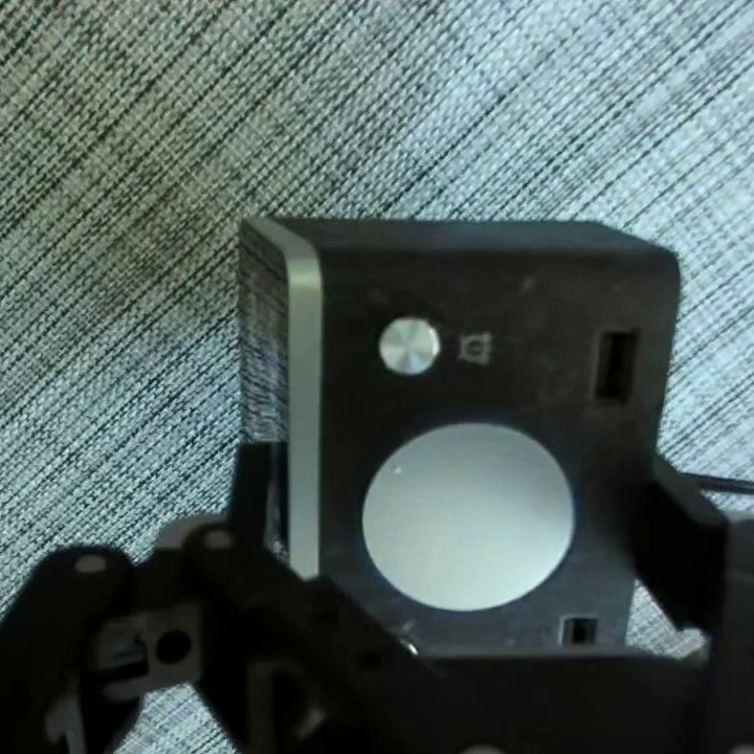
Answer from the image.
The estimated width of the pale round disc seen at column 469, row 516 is 1.6 inches.
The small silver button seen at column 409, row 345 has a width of 0.4 inches.
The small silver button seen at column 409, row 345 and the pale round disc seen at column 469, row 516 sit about 1.4 inches from each other.
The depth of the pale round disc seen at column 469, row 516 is 5.7 inches.
